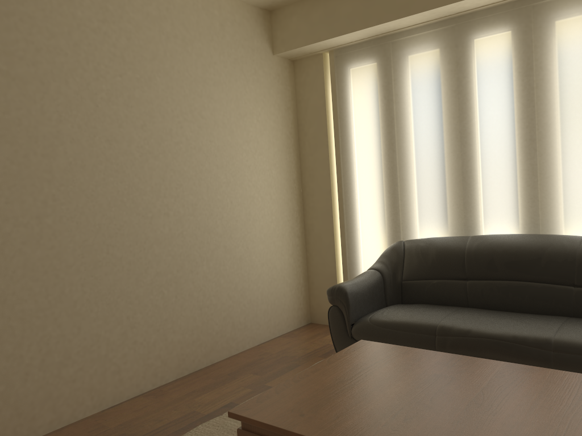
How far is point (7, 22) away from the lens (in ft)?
9.38

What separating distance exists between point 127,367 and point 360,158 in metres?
2.57

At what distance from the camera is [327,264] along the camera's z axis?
487cm

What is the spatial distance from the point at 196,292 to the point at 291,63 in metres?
2.42

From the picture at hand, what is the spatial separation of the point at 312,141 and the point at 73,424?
121 inches

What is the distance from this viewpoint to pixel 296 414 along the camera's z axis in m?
1.95

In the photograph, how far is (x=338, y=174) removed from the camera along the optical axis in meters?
4.70

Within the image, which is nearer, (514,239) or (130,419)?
(130,419)

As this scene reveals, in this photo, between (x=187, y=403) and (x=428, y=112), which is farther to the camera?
(x=428, y=112)

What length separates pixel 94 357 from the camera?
10.6ft

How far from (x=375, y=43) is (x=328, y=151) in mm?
1034

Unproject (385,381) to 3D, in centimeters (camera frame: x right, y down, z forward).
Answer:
(42, 72, 221)

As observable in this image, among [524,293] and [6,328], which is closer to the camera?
[6,328]

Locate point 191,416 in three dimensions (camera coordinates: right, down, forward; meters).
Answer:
(-0.61, 1.22, 3.09)

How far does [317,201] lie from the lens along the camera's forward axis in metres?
4.88

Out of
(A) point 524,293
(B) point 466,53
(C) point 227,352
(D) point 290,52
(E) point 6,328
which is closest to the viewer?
(E) point 6,328

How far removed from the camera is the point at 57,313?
3054 millimetres

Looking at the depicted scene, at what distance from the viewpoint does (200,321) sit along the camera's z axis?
3939 millimetres

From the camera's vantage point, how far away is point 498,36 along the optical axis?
3709 millimetres

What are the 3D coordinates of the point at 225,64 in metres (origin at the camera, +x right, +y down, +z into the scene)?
(-0.55, -1.28, 4.19)

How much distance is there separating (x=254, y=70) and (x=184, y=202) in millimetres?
1447

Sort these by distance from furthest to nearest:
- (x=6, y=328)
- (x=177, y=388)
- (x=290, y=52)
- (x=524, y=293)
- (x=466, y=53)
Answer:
1. (x=290, y=52)
2. (x=466, y=53)
3. (x=177, y=388)
4. (x=524, y=293)
5. (x=6, y=328)

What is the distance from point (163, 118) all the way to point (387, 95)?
1891 millimetres
